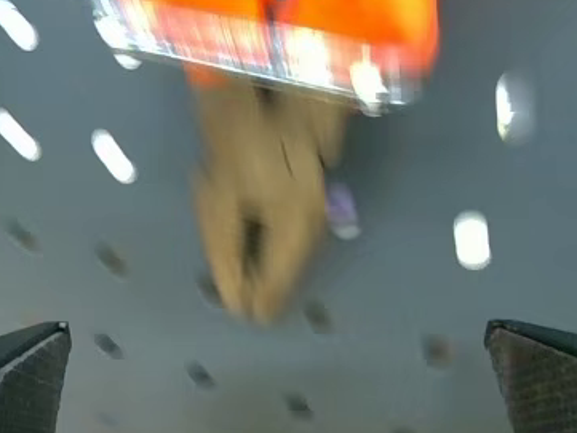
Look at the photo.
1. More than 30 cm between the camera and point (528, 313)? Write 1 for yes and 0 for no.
0
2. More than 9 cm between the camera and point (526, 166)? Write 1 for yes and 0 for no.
1
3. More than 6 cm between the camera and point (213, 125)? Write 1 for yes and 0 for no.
1
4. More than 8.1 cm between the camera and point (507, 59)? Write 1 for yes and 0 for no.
1
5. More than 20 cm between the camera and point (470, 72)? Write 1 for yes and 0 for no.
0
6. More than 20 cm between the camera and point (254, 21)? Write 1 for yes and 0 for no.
0
